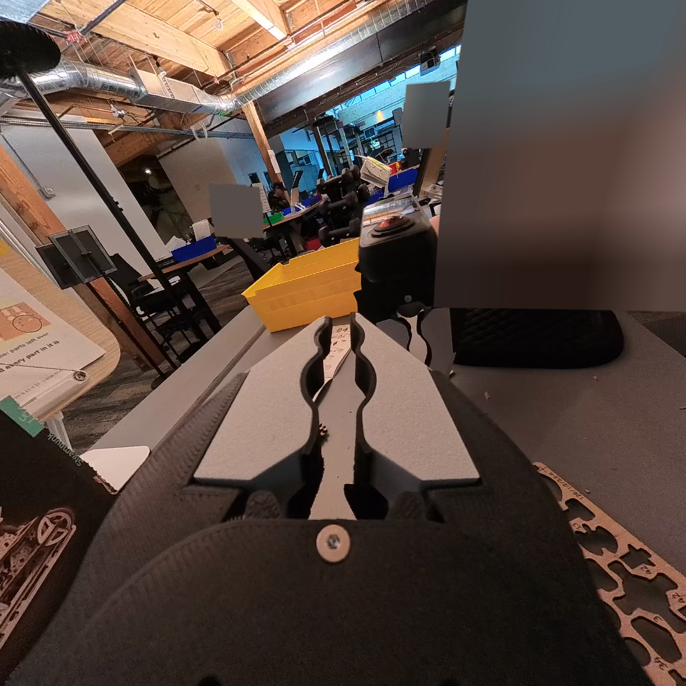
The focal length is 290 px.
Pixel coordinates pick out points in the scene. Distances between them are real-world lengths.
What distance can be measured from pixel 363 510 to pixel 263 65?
6970 millimetres

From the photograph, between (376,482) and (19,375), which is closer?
(376,482)

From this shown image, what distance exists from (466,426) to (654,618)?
16.2cm

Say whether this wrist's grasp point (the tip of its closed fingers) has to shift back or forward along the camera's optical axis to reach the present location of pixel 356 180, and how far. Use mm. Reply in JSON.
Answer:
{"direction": "forward", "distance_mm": 994}

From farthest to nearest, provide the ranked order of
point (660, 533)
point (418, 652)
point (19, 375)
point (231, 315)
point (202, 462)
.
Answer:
1. point (231, 315)
2. point (19, 375)
3. point (660, 533)
4. point (202, 462)
5. point (418, 652)

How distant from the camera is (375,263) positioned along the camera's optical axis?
0.530 feet

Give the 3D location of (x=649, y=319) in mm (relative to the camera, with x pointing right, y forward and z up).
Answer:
(351, 330, 26)

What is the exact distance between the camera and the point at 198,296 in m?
2.505

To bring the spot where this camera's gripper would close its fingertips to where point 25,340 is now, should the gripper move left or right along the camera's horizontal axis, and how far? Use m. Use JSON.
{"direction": "left", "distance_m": 0.342}

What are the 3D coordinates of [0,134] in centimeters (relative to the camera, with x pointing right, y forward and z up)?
(-420.6, 353.1, 256.2)

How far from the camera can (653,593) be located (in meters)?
0.142

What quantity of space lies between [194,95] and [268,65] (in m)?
1.474

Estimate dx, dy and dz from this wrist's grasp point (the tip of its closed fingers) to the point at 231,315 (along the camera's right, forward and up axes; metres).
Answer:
(-1.343, 3.321, 0.320)

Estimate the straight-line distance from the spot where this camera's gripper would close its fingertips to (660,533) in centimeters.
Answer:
22.1

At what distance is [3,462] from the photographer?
22.0 centimetres

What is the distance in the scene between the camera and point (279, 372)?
9.5cm

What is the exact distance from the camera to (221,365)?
573 millimetres

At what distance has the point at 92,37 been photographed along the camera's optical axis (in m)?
3.424

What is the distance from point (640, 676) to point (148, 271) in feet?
19.916

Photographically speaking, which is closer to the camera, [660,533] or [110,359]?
[660,533]

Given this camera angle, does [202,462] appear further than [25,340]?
No

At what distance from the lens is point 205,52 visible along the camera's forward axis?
14.812 feet

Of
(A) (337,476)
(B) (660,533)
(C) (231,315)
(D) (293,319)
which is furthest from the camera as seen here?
(C) (231,315)

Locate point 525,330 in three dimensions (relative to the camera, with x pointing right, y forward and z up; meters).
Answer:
(0.208, 0.328, 0.014)

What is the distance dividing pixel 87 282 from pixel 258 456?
8.078ft

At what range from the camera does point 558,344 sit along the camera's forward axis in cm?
29.1

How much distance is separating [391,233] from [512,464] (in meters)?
0.128
